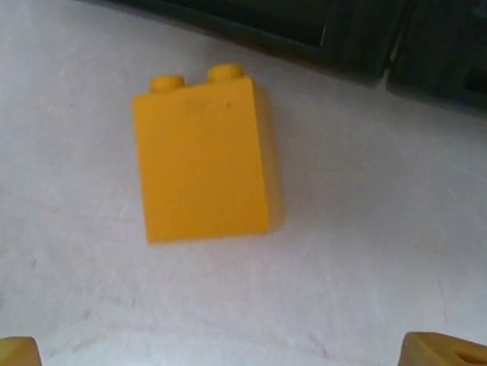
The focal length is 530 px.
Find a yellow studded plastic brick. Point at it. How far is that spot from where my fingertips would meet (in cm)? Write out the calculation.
Where the fingertips would meet: pixel (217, 365), depth ~ 9.3 cm
Yellow studded plastic brick: pixel (208, 166), depth ~ 13.1 cm
Ahead = object depth - fingertip depth = 13.1 - 9.3 = 3.8 cm
Right of the fingertips ~ -0.2 cm
Down from the fingertips ~ -3.5 cm
Total distance = sqrt(ahead**2 + right**2 + down**2) = sqrt(3.8**2 + (-0.2)**2 + (-3.5)**2) = 5.2 cm
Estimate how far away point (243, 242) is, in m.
0.16
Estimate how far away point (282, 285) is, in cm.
15.7
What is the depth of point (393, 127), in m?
0.15
